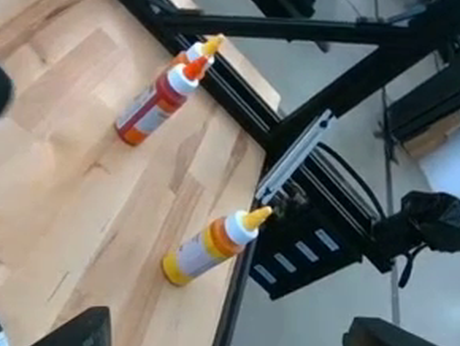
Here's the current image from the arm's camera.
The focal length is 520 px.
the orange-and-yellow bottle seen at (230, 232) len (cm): 11.4
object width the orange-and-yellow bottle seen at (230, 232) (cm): 3.3
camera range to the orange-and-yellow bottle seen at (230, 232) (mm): 432
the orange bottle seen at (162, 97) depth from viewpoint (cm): 48.2
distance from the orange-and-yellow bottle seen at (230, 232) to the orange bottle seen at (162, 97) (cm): 14.9
